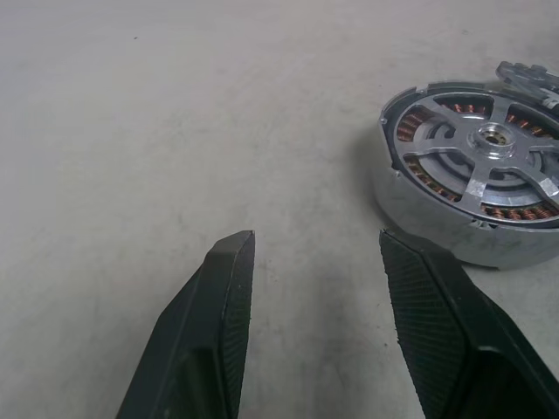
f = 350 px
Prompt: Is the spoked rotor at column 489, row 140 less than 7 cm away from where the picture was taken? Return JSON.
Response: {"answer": false}

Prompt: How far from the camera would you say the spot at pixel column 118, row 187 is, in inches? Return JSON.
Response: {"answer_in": 6.6}

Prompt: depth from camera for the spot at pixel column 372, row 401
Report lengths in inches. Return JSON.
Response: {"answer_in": 4.1}

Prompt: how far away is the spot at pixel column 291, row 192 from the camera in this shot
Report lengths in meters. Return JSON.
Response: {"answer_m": 0.158}

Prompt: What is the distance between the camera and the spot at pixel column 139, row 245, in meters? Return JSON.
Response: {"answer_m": 0.142}

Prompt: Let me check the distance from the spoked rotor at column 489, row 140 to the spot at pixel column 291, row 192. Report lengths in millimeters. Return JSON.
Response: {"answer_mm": 88}

